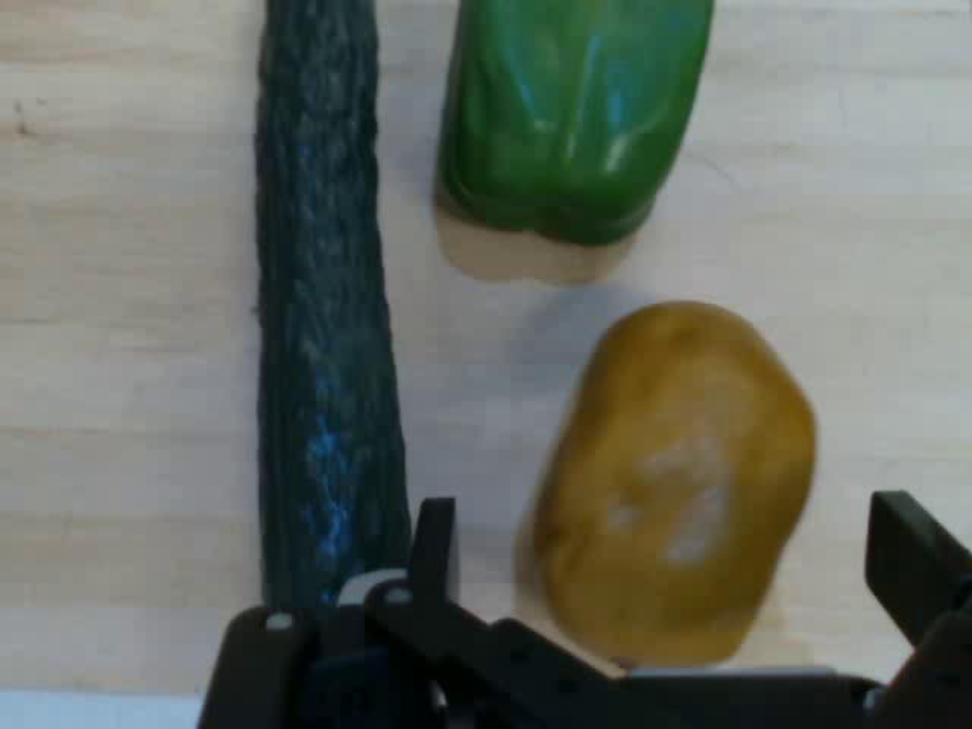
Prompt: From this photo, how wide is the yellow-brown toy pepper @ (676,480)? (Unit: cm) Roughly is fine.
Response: About 6 cm, judging by the image.

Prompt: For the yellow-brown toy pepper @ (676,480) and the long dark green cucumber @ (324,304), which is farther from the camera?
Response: The more distant is the long dark green cucumber.

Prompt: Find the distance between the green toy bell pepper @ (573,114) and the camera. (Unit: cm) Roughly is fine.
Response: Around 23 cm.

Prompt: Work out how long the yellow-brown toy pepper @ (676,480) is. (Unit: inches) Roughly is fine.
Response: That's around 3 in.

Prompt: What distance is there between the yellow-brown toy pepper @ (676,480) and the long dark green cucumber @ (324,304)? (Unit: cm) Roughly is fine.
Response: My estimate is 10 cm.

